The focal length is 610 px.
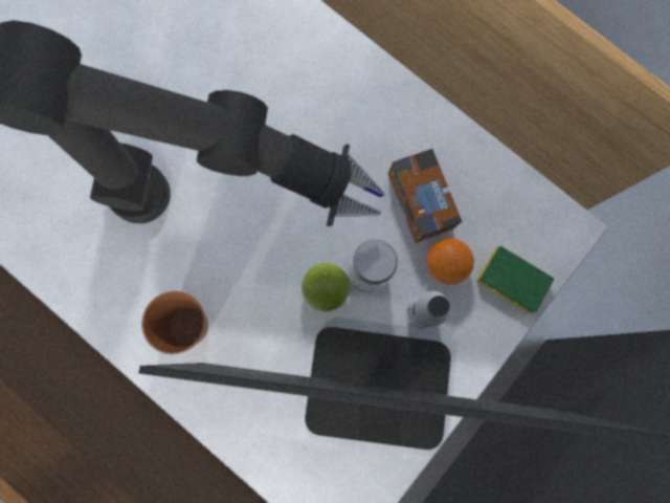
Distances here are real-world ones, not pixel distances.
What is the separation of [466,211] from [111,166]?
56.5 cm

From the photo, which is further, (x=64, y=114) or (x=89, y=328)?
(x=89, y=328)

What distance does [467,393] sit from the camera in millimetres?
970

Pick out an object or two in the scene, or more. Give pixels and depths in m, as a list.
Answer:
- cup (174,323): 0.969 m
- bottle (428,310): 0.856 m
- can (373,265): 0.877 m
- sponge (515,280): 0.979 m

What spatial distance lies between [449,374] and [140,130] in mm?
599

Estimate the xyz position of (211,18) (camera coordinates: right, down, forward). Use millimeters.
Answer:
(-216, -410, 1066)

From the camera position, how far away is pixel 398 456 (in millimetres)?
950

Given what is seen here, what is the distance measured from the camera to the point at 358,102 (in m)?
1.049

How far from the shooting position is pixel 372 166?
3.380ft

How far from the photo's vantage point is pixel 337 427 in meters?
0.944

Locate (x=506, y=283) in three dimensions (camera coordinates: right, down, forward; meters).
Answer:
(0.276, 0.051, 0.977)

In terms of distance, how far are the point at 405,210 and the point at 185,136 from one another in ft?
1.392

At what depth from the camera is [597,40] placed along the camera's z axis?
35.96 inches

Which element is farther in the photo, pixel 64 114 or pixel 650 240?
pixel 650 240

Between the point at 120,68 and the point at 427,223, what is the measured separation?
23.17 inches

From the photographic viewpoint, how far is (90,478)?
1.028 meters

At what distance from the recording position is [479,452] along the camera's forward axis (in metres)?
1.639
